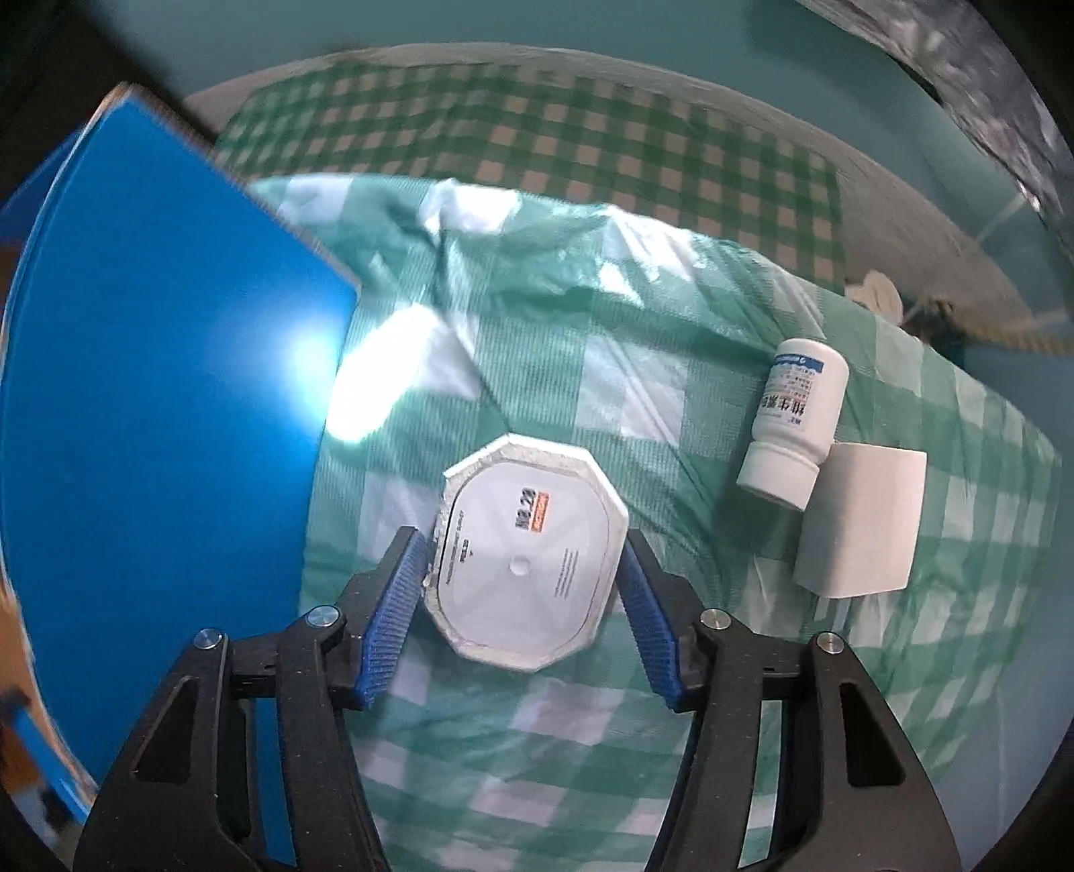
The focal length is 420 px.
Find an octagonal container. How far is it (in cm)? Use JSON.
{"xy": [531, 557], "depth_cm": 10.9}
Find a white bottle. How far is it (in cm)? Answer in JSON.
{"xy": [793, 423], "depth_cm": 10.0}
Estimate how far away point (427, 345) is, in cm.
13.1
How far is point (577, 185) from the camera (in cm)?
47.2
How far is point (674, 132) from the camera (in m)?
0.455
